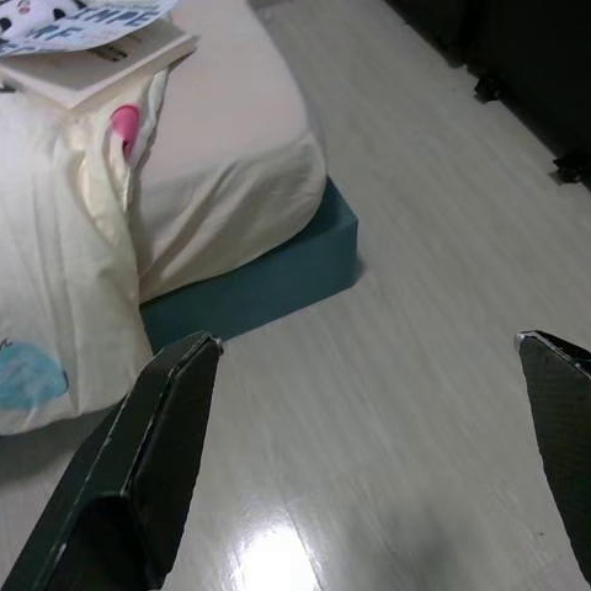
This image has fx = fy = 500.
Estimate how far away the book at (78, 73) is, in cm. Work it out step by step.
Real span ≈ 21.1 cm
Edge pixels: (12, 87), (193, 50)
Span in pixels = √((193 − 12)² + (87 − 50)²) = 185 px
Depth = focal length × real span / span in pixels = 500 × 21.1 / 185 = 57.0 cm
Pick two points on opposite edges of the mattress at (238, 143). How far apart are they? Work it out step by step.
Real span ≈ 33.1 cm
Edge pixels: (209, 276), (263, 30)
Span in pixels = √((263 − 209)² + (276 − 30)²) = 252 px
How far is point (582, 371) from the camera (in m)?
0.086
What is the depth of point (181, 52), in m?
0.620
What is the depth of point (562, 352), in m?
0.094
